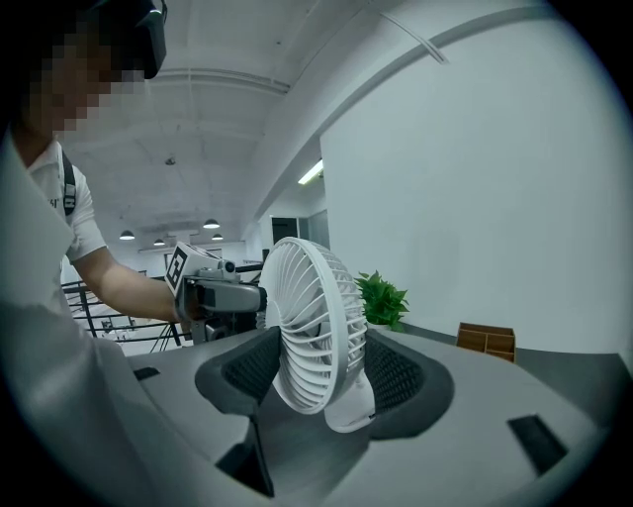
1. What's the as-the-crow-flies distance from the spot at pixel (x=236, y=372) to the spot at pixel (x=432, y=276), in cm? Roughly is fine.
roughly 72 centimetres
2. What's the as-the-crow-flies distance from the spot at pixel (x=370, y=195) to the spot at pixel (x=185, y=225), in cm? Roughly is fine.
roughly 673 centimetres
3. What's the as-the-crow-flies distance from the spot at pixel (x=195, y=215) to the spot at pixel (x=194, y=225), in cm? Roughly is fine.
roughly 39 centimetres
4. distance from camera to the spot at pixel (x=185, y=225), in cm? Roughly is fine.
roughly 456 centimetres
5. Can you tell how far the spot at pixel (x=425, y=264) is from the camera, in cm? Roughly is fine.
roughly 58 centimetres
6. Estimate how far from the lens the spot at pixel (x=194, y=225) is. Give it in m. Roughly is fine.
roughly 4.75 metres
